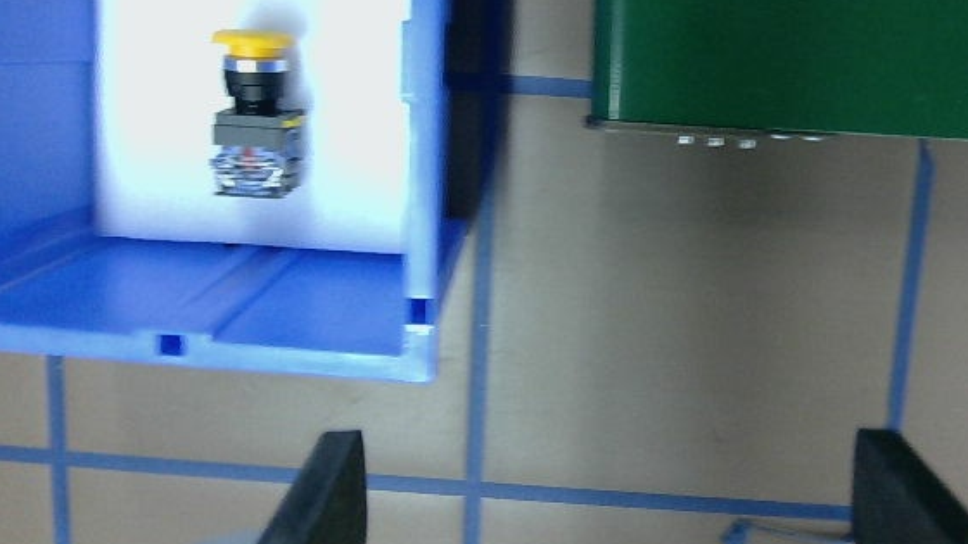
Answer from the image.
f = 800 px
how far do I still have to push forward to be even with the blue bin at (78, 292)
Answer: 0.182 meters along the approach axis.
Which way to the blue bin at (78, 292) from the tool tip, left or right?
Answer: Left for the blue bin at (78, 292).
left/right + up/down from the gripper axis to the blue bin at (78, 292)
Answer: It's 0.219 meters left and 0.021 meters down.
